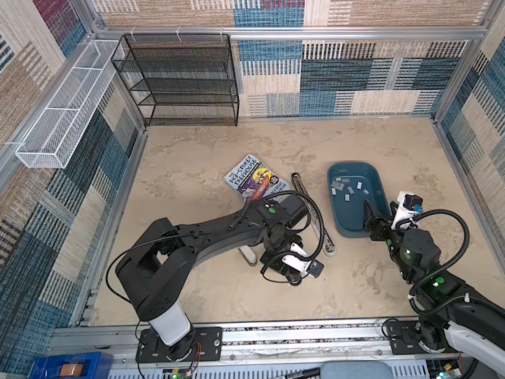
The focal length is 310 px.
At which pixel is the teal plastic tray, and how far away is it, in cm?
(352, 184), 102.9 cm
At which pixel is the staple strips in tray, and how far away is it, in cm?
(338, 185), 102.8 cm
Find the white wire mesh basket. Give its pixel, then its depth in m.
(47, 145), 0.706 m
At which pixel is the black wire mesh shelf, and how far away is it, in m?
(174, 77), 1.123 m
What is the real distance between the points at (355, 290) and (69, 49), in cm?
102.7
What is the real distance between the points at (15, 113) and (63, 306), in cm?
51.0
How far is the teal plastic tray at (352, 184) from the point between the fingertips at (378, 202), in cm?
20.8
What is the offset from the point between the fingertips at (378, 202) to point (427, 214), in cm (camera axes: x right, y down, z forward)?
5.8, 0.0, -15.1
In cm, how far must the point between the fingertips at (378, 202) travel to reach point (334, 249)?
19.2
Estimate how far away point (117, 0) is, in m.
0.89
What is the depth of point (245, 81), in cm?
114.7
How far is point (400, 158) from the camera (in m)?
1.11
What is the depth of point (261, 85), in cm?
115.2
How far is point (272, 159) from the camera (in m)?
1.10
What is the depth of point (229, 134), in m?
1.19
